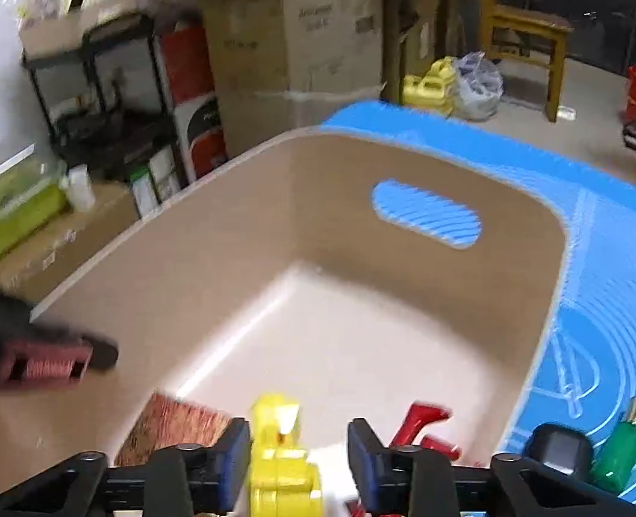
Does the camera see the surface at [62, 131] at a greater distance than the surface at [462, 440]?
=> yes
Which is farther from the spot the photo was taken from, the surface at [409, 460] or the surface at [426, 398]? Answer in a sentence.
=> The surface at [426, 398] is the more distant one.
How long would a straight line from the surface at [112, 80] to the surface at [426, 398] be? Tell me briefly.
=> Somewhere around 115 cm.
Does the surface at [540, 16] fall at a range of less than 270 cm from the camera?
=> yes
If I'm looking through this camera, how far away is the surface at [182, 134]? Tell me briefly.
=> Depth: 108 cm.
